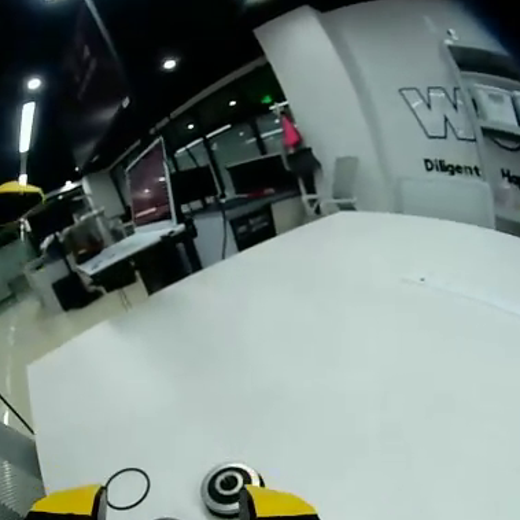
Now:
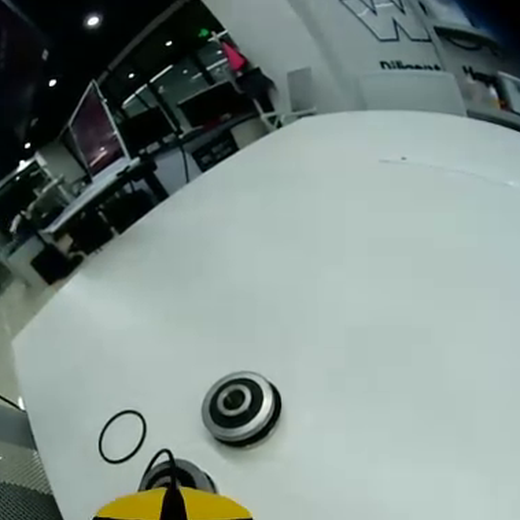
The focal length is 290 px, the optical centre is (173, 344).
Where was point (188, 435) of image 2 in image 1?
[186, 502]
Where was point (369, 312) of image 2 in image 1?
[353, 431]
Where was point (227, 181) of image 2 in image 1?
[259, 269]
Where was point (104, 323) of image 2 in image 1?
[124, 382]
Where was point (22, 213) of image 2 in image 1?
[56, 234]
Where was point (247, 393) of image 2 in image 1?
[240, 480]
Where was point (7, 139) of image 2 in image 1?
[62, 158]
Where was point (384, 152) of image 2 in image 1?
[408, 270]
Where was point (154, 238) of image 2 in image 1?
[183, 310]
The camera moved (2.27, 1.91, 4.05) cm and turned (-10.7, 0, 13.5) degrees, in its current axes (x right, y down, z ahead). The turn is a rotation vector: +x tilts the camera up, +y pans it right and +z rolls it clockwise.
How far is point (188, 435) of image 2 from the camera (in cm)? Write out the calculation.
In image 1: (186, 502)
Lens distortion: too large to triangulate
Depth by eye ≈ 17.4 cm
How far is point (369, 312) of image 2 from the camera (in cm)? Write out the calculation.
In image 1: (353, 431)
Lens distortion: too large to triangulate
Depth by eye ≈ 16.0 cm
